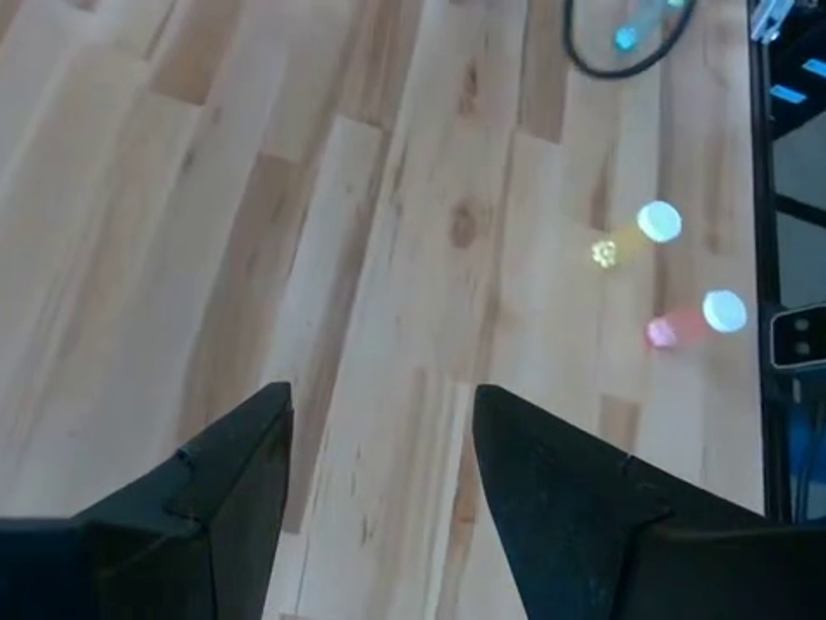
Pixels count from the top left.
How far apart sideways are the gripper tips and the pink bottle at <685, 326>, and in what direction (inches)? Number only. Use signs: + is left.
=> -8.7
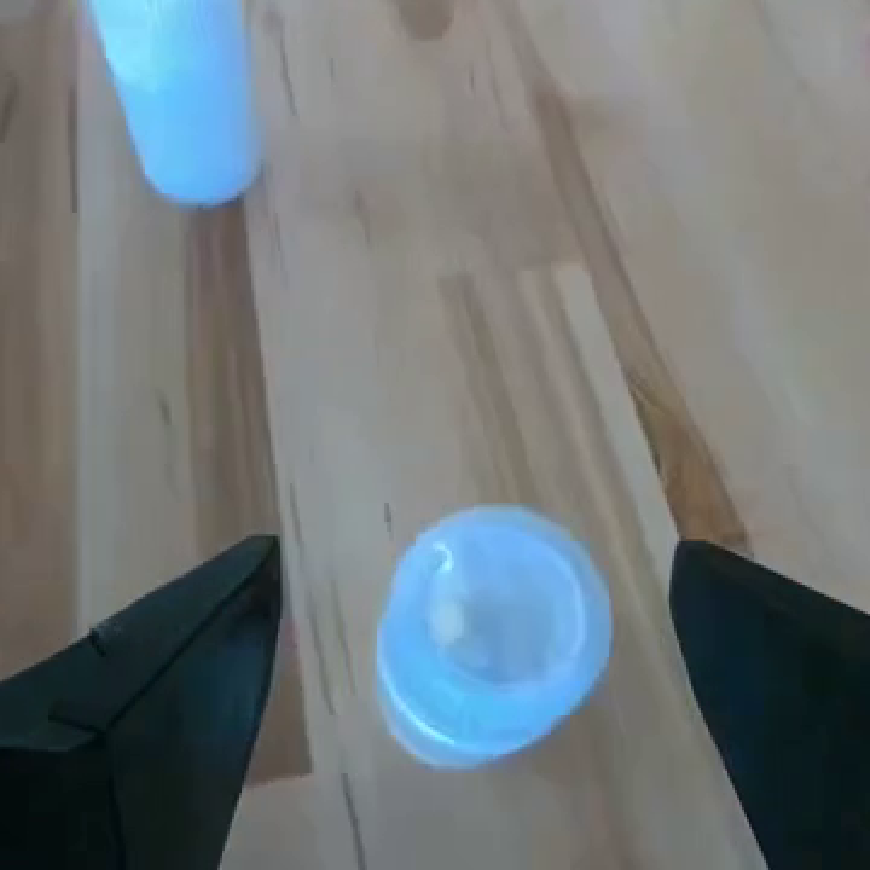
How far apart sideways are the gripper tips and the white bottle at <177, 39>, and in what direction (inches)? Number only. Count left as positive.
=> +2.5
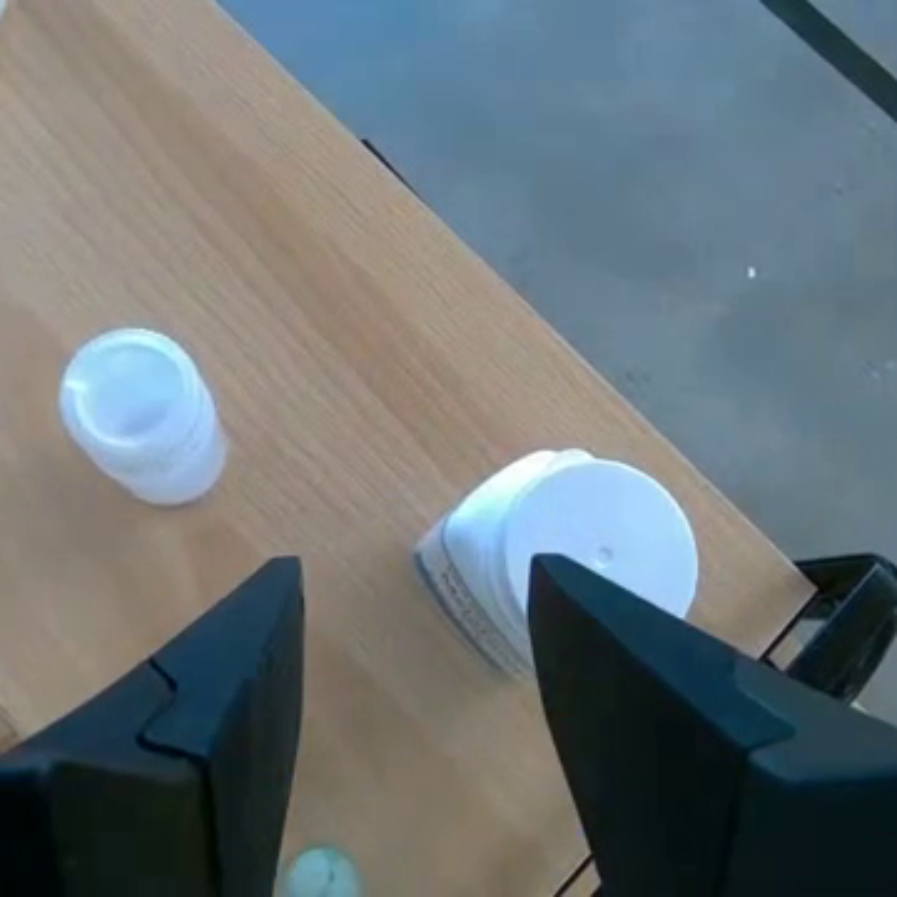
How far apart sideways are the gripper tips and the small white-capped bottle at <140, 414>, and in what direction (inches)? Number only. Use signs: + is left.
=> +2.3
